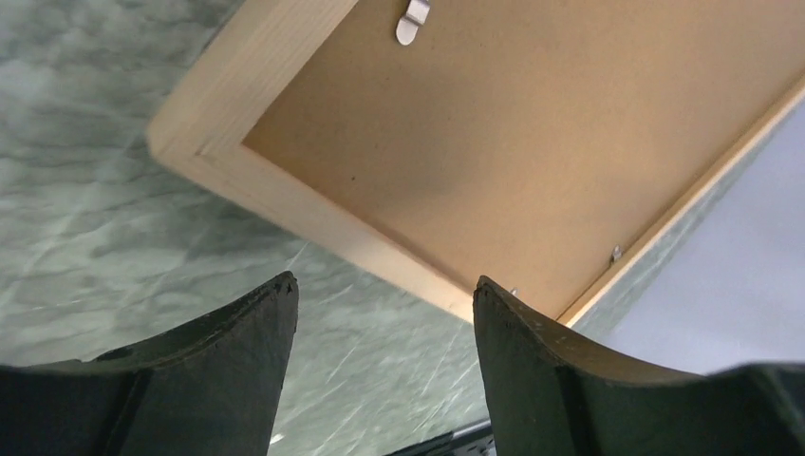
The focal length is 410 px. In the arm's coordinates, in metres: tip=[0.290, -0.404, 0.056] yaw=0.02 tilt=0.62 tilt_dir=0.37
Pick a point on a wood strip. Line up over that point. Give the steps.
Wood strip: pixel (783, 108)
Where the gripper would land: (360, 250)
Offset right in the image ≈ 0.370 m
Offset up in the image ≈ -0.019 m (measured in the arm's xy plane; from this camera angle, the point appears above the landing spot)
Image right, in the arm's axes = (cos(yaw), sin(yaw)) = (cos(0.02), sin(0.02)) = (1.000, 0.020)
Image up, in the arm's axes = (-sin(yaw), cos(yaw)) = (-0.020, 1.000)
Move = offset right * image right + offset up * image up = 0.370 * (1.000, 0.020) + (-0.019) * (-0.020, 1.000) = (0.370, -0.012) m
Target = tip + move = (0.290, -0.404) + (0.370, -0.012) = (0.660, -0.416) m
Length of the move = sqrt(0.370^2 + (-0.012)^2) = 0.370 m
Lined up before the move (within 0.02 m)? 0.370 >= 0.02, so no
